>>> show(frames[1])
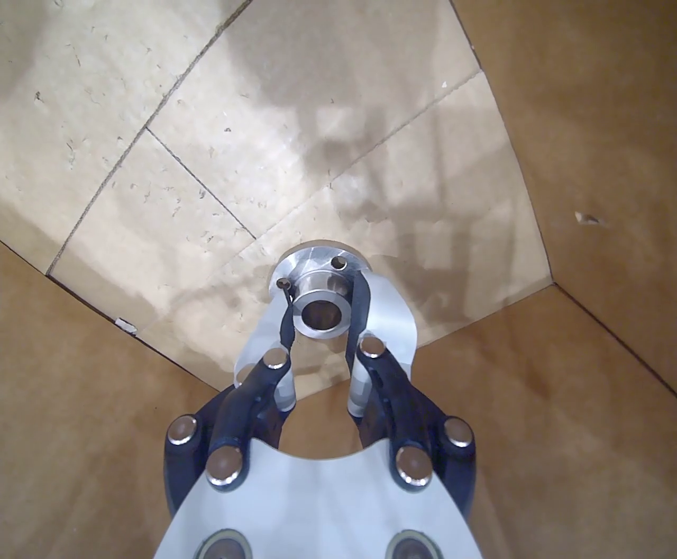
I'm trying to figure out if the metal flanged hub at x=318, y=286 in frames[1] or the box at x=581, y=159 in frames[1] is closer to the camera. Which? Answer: box
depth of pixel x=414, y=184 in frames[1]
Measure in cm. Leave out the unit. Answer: 10.8
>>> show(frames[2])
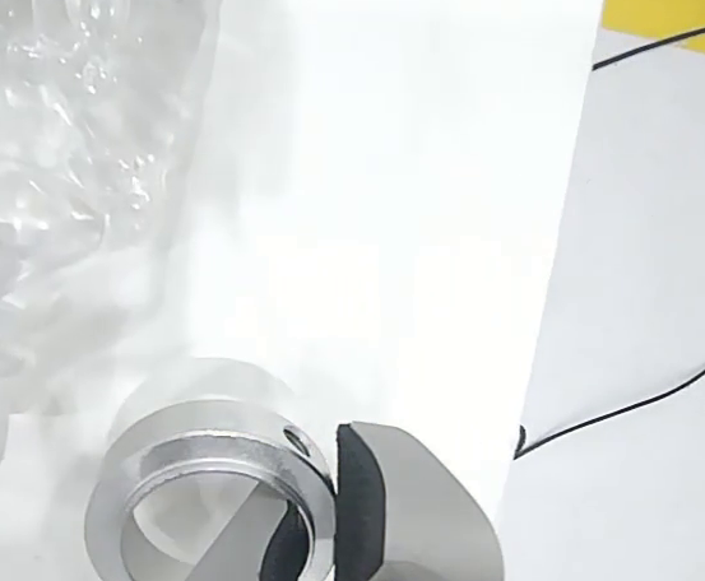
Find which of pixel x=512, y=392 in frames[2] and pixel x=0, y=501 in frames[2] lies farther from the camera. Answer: pixel x=512, y=392 in frames[2]
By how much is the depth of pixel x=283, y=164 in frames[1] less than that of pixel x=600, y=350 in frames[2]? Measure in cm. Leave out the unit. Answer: 72.3
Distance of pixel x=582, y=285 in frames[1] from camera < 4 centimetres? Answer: no
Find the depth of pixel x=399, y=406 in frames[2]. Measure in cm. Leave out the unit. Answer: 14.2
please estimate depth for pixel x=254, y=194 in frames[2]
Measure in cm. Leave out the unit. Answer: 13.1
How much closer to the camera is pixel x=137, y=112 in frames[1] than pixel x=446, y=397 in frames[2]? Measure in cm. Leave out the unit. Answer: 5.1
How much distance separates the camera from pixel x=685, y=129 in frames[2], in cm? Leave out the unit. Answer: 83.8
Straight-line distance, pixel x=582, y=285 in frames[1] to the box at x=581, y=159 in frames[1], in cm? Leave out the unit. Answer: 6.7
